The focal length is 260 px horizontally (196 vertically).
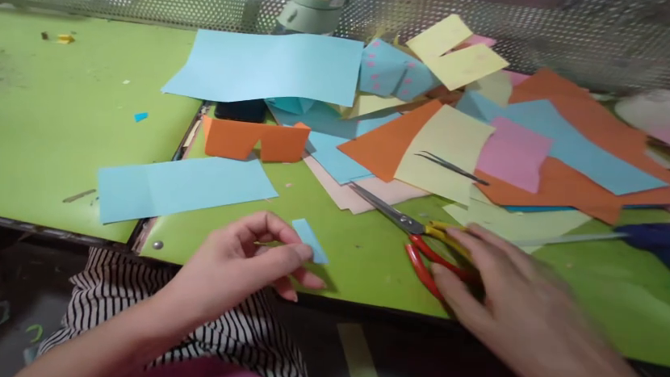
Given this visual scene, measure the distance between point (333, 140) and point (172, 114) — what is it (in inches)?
9.50

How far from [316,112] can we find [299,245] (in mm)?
306

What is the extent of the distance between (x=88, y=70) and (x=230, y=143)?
329mm

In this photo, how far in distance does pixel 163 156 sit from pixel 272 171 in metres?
0.142

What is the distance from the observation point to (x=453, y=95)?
0.584 m

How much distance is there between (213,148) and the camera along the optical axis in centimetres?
29.1

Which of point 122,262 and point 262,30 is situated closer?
point 122,262

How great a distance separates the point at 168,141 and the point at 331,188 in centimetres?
22.3

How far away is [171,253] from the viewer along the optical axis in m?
0.225

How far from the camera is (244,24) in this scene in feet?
1.510

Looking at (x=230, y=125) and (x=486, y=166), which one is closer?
(x=230, y=125)

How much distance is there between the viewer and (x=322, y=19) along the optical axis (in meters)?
0.411

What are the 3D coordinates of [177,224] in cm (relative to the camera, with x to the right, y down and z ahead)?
(-15.1, 5.6, 23.9)

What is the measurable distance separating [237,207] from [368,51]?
0.383 meters

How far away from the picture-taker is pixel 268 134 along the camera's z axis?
12.32 inches

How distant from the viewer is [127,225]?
8.34 inches

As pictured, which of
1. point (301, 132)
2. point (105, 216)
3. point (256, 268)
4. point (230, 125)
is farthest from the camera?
point (301, 132)

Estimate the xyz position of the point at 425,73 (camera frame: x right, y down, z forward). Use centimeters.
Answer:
(13.2, -23.5, 46.9)

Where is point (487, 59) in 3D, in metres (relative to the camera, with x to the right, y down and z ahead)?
(0.190, -0.231, 0.439)

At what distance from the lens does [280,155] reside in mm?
338

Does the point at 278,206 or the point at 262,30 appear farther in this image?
the point at 262,30

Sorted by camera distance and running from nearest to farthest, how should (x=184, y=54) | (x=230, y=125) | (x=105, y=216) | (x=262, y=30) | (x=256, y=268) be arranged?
(x=256, y=268), (x=105, y=216), (x=230, y=125), (x=184, y=54), (x=262, y=30)

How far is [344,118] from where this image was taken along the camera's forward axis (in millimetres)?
442
